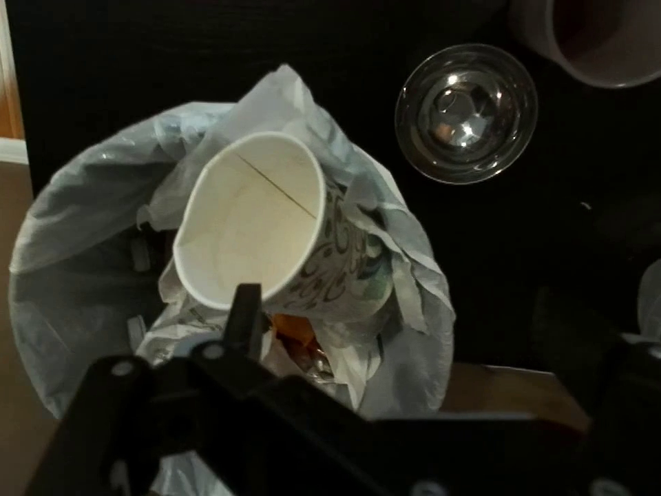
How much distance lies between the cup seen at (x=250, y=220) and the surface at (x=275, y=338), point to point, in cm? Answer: 12.4 centimetres
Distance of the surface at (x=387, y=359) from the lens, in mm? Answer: 375 millimetres
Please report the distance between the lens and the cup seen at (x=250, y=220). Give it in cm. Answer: 26.8 centimetres
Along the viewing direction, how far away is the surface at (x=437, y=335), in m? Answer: 0.293 metres
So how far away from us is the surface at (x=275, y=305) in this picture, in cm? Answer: 22.5 centimetres
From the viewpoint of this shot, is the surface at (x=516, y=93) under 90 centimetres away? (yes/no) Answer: Yes
